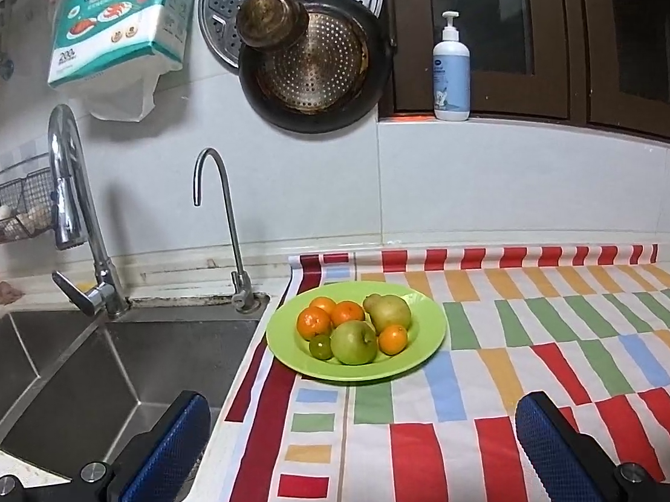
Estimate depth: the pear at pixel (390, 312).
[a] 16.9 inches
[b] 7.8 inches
a
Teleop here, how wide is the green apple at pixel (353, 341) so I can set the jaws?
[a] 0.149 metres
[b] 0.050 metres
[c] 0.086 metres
b
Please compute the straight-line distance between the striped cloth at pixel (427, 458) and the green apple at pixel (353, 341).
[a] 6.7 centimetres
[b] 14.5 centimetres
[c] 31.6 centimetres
b
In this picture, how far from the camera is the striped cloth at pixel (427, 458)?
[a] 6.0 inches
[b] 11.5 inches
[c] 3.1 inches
b
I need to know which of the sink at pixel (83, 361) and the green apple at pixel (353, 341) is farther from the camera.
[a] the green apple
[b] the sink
b
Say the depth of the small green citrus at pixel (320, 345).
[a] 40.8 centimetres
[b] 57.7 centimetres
a
